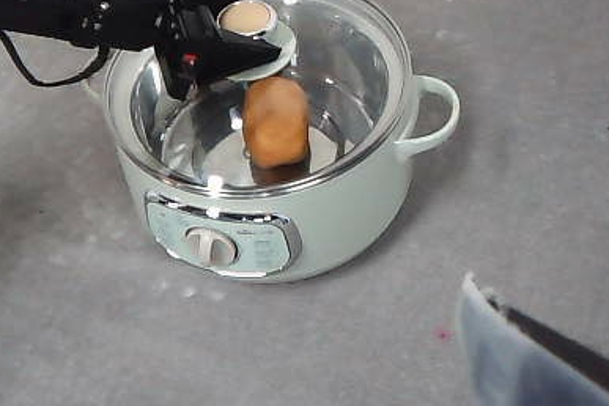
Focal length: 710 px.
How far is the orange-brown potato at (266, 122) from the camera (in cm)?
58.1
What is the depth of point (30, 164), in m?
0.708
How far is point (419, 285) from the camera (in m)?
0.565
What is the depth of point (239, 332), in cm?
56.3
